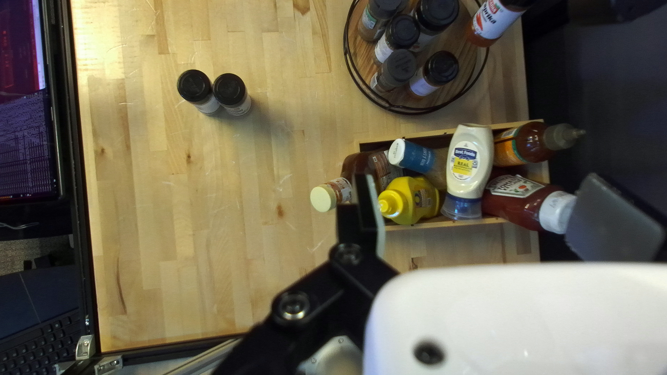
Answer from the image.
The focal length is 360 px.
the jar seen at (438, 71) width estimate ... 39 millimeters
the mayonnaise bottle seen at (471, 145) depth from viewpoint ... 509 millimeters
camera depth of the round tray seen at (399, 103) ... 615 millimeters
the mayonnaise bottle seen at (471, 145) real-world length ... 138 millimeters
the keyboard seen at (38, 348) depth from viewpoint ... 746 millimeters
